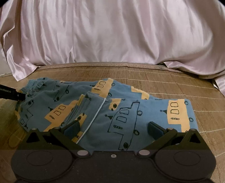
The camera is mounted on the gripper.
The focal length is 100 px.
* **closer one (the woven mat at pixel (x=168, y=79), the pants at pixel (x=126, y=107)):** pants
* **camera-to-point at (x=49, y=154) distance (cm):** 4.7
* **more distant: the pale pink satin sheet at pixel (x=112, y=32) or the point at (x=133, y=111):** pale pink satin sheet at pixel (x=112, y=32)
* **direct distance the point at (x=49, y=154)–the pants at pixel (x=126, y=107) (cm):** 16.0
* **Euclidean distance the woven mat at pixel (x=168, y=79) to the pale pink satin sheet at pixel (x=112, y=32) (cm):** 27.5
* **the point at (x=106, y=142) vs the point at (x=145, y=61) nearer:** point at (x=106, y=142)
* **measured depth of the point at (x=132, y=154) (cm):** 5.4
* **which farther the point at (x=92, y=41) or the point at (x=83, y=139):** point at (x=92, y=41)
